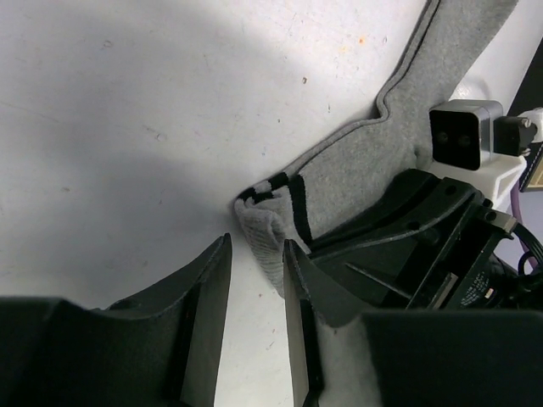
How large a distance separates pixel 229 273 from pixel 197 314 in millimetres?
58

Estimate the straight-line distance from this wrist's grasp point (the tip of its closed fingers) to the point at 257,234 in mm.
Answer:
11

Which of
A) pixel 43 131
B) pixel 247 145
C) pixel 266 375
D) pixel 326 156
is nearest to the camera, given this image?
pixel 43 131

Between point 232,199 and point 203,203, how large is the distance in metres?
0.02

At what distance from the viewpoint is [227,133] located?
5.60 inches

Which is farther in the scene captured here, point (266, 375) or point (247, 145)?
point (266, 375)

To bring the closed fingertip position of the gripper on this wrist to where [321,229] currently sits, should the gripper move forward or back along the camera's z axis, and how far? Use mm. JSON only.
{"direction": "forward", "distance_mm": 57}

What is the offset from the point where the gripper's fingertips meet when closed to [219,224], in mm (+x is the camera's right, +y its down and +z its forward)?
(-19, -9, 10)

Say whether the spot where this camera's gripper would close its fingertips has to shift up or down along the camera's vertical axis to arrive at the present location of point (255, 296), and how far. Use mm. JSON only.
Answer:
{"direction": "down", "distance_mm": 38}

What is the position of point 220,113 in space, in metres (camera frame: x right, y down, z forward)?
(-0.021, -0.038, 0.136)

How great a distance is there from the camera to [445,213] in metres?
0.19

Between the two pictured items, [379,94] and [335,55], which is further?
[379,94]

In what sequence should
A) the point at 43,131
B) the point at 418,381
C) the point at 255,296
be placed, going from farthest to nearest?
the point at 255,296, the point at 43,131, the point at 418,381

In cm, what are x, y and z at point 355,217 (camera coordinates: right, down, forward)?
(5.7, 0.8, 22.4)

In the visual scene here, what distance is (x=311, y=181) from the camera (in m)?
0.18

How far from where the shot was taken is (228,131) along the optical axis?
5.59 inches

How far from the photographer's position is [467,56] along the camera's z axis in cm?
23.0

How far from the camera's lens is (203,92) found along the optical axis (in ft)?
0.42

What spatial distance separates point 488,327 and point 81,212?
0.397 ft

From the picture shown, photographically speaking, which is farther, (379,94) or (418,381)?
(379,94)

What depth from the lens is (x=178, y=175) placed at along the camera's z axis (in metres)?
0.14

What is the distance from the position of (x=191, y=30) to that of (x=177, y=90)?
0.069 ft

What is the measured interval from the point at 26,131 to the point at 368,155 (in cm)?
17.3

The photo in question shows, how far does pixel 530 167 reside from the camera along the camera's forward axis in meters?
0.36

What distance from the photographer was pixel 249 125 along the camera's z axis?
0.486 ft

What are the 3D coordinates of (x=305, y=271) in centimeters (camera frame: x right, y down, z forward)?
(1.1, 2.0, 10.2)

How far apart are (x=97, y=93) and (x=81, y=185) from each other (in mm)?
31
